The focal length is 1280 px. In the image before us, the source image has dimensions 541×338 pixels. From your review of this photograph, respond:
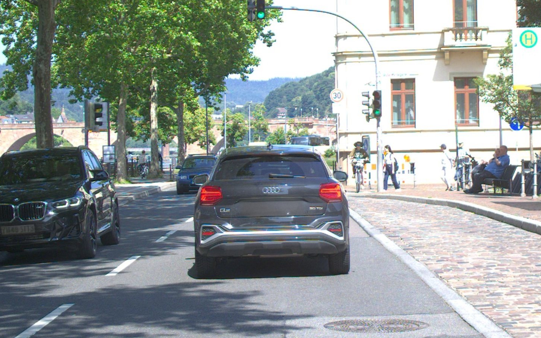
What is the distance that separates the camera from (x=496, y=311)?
1112 cm

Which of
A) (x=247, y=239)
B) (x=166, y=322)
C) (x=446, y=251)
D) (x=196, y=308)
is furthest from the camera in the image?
(x=446, y=251)

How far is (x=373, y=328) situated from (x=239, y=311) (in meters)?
1.68

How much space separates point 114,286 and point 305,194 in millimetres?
2389

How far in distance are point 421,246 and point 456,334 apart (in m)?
8.05

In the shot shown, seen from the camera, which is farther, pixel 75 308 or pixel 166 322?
pixel 75 308

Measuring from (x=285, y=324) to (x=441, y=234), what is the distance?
32.0 ft

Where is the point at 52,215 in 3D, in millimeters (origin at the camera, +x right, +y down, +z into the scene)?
(-3152, 665, 18652)

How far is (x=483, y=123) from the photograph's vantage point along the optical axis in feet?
179

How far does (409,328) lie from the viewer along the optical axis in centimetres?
1051

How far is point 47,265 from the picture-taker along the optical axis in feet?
58.7

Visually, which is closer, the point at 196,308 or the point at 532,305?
the point at 532,305

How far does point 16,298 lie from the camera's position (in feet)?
45.1

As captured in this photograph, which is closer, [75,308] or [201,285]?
[75,308]

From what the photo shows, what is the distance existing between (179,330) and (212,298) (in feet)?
7.38

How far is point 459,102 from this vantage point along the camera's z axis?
54453 millimetres

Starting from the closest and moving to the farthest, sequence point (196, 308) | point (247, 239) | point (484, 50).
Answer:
point (196, 308) < point (247, 239) < point (484, 50)

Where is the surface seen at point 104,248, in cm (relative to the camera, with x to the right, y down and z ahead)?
(-245, 117, 1904)

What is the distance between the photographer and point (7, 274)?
55.2 feet

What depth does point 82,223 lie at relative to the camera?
18.5 metres

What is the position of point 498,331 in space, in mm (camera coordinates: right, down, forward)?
(1770, 1253, 9946)

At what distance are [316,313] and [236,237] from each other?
2596mm

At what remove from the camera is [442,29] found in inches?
2144
